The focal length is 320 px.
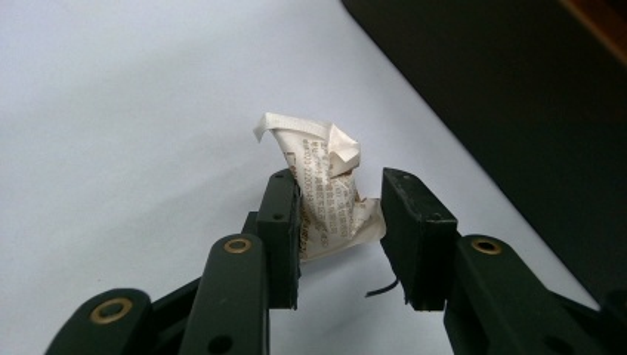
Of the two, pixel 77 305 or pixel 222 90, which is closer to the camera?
pixel 77 305

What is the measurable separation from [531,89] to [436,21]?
3.9 centimetres

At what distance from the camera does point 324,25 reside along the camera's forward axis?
0.14 m

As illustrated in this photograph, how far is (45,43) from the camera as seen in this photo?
12.6cm

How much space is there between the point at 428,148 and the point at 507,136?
1.17 inches

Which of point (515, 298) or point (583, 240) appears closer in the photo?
point (515, 298)

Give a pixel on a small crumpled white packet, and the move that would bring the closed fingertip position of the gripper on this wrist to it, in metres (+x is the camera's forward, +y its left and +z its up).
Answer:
(326, 184), offset (-0.026, 0.006, 0.006)

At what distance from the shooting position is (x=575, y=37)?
0.268ft

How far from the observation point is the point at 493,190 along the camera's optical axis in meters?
0.13

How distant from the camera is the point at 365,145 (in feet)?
0.43

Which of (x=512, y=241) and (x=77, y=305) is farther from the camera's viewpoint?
(x=512, y=241)

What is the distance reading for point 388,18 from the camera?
0.428 ft

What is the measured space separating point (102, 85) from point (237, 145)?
58 mm

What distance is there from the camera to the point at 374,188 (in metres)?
0.13

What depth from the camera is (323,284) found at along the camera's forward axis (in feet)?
0.38

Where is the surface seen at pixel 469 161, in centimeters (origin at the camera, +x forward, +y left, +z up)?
(13.6, -6.6, 0.7)

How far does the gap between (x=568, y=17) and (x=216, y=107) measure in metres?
0.11

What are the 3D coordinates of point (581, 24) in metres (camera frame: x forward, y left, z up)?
(0.079, -0.067, 0.038)
